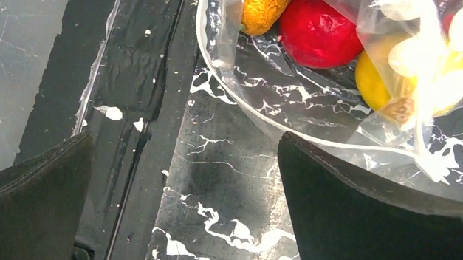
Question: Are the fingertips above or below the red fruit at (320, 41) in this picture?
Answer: Below.

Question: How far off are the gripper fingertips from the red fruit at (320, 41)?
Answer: Roughly 15.9 cm.

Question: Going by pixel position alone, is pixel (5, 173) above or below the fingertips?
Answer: Below.

